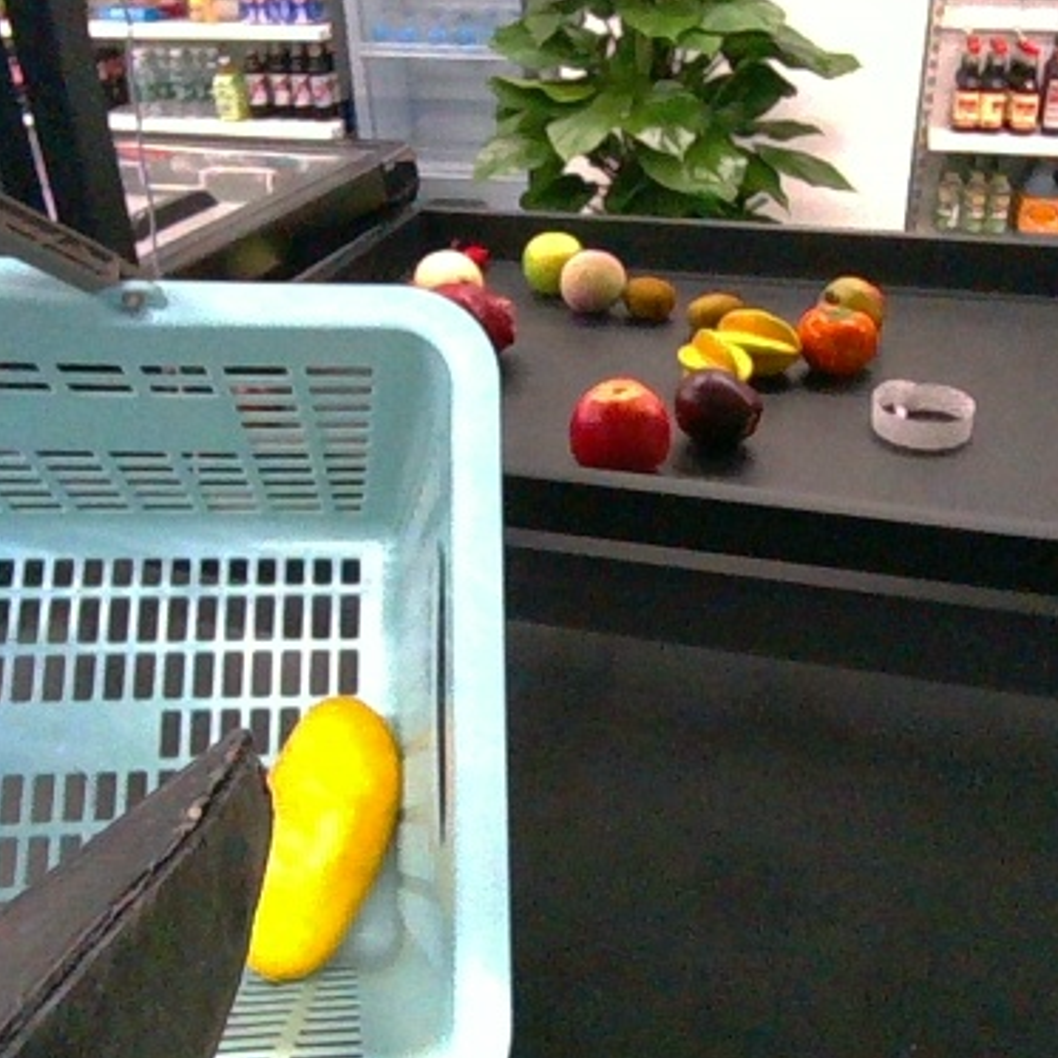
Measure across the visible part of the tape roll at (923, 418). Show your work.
True span ≈ 9.9 cm
Edges: (872, 415), (974, 415)
Apparent span = 974 - 872 = 102 px
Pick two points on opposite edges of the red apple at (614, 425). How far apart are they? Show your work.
True span ≈ 9.1 cm
Edges: (571, 425), (670, 425)
Apparent span = 670 - 571 = 99 px
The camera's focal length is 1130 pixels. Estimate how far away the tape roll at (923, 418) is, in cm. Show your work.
Distance from the camera = focal length * true span / apparent span = 1130 * 9.9 / 102 = 109.7 cm
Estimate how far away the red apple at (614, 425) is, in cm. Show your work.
Distance from the camera = focal length * true span / apparent span = 1130 * 9.1 / 99 = 103.9 cm
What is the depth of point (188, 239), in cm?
128.5
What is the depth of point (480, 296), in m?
1.244
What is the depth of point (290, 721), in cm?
54.1
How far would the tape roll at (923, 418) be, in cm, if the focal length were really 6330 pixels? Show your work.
Distance from the camera = focal length * true span / apparent span = 6330 * 9.9 / 102 = 614.4 cm
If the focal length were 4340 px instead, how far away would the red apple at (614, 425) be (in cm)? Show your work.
Distance from the camera = focal length * true span / apparent span = 4340 * 9.1 / 99 = 398.9 cm
